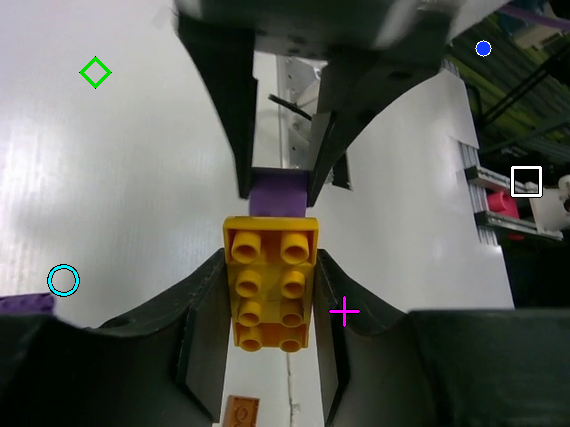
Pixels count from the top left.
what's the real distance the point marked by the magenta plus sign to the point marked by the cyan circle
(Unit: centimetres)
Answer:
30.1 cm
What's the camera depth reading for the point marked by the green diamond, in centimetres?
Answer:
36.1 cm
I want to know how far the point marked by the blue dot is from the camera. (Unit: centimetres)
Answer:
340.1 cm
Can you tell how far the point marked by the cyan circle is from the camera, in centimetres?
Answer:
29.7 cm
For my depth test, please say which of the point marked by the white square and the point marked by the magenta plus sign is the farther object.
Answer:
the point marked by the white square
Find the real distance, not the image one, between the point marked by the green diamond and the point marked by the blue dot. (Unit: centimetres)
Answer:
398.7 cm
